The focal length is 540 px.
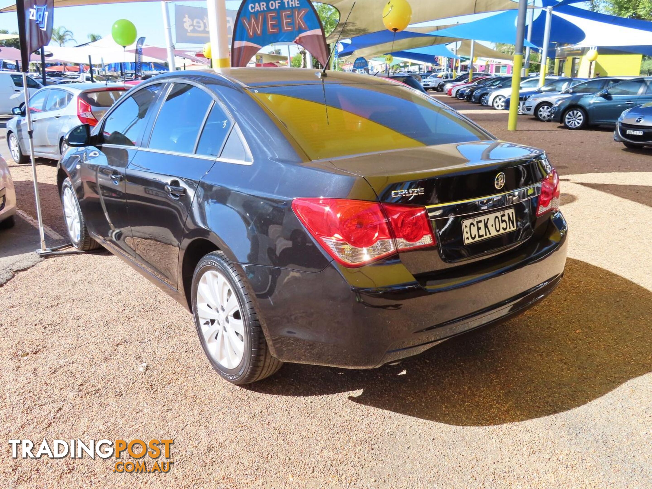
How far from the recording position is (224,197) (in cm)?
263

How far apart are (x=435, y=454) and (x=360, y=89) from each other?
6.99 ft

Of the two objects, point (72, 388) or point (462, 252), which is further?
point (72, 388)

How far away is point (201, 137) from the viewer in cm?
303

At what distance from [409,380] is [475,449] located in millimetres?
588

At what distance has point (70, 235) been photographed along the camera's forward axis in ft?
17.1

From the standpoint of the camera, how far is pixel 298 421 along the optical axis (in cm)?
258

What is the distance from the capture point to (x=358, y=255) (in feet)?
7.14

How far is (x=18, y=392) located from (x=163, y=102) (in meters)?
1.91

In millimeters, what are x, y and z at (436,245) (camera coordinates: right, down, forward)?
(472, 5, 2303)

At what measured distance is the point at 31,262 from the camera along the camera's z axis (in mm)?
4895

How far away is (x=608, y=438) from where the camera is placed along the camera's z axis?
2.42m

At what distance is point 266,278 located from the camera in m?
2.40

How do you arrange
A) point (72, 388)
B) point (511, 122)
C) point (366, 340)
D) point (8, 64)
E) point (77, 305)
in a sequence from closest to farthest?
1. point (366, 340)
2. point (72, 388)
3. point (77, 305)
4. point (511, 122)
5. point (8, 64)

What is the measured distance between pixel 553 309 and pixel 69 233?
4.40 meters

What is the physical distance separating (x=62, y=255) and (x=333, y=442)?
370 centimetres

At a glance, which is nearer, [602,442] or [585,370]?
[602,442]

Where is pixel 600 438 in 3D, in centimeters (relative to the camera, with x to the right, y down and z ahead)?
(123, 87, 241)

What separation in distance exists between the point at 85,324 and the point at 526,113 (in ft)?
63.5

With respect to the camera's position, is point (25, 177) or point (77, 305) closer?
point (77, 305)

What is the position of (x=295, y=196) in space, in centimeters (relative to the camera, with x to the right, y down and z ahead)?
(-13, -21, 231)

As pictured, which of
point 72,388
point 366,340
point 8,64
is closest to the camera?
point 366,340

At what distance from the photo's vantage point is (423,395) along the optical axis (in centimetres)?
276
